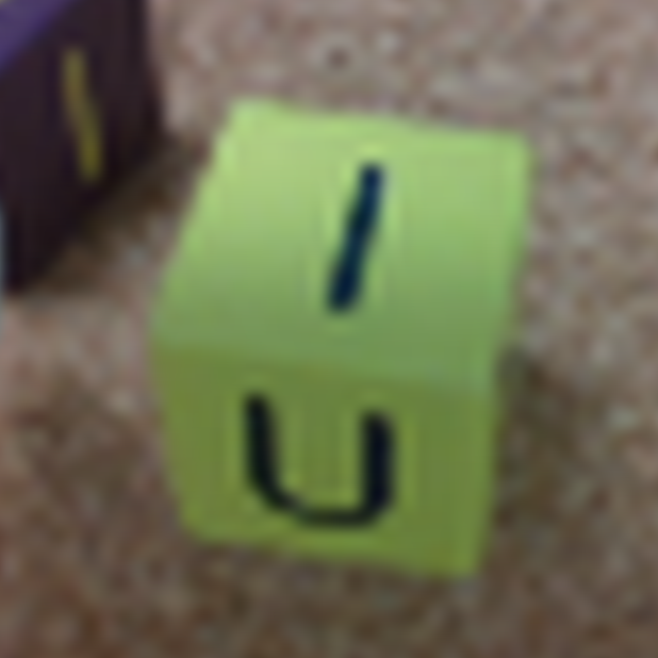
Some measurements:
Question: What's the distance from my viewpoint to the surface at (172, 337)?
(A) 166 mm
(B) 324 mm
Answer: A

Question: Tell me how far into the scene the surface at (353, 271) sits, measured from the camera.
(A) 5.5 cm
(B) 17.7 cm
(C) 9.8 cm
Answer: B

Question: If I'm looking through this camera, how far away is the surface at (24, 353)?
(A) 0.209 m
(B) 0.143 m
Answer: A

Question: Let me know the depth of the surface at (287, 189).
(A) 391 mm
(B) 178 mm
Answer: B

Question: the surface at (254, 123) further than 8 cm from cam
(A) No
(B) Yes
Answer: B

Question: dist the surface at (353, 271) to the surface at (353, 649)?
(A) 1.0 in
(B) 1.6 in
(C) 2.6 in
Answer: B

